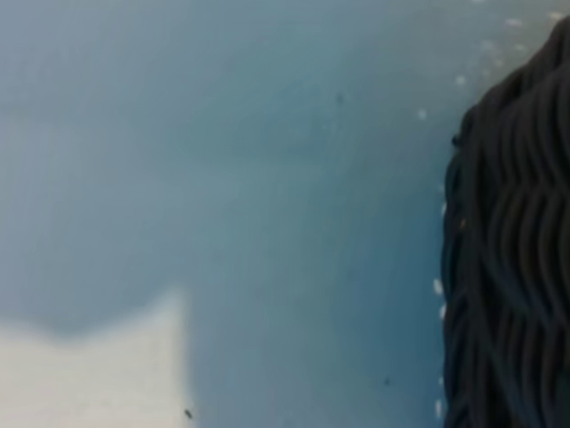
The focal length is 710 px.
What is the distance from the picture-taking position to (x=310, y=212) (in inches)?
5.93

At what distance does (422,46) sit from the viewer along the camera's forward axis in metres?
0.155

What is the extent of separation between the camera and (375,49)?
0.152 metres

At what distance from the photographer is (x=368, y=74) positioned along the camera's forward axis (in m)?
0.152

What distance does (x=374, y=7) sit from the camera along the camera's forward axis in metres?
0.151

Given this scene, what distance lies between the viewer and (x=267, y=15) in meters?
0.145
